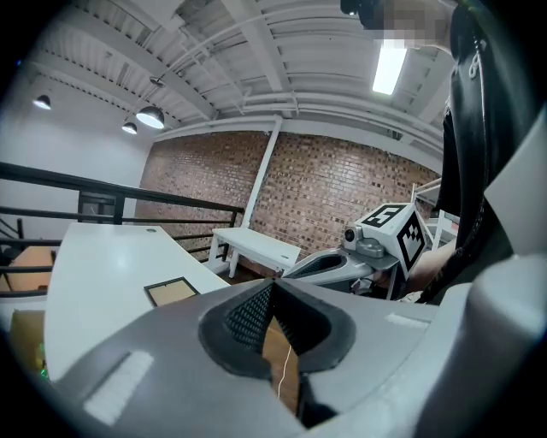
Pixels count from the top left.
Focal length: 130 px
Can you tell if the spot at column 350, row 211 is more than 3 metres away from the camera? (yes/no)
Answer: no
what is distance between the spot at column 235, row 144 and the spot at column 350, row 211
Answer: 2.28 metres
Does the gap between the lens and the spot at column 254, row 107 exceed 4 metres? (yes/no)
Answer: no
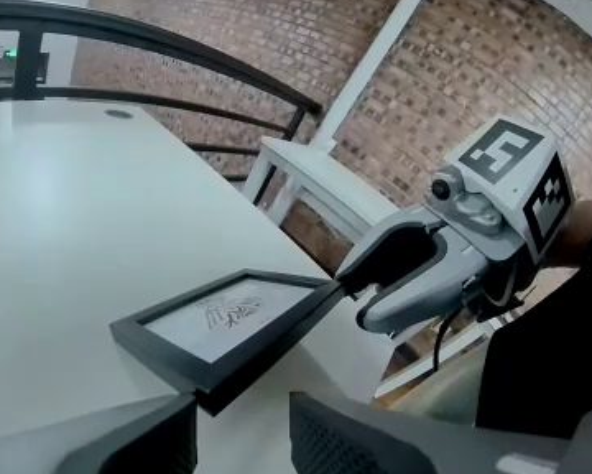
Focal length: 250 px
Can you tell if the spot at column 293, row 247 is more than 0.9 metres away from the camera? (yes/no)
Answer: no
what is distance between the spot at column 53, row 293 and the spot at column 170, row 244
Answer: 0.13 metres
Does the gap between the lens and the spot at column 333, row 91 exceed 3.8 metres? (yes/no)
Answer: no
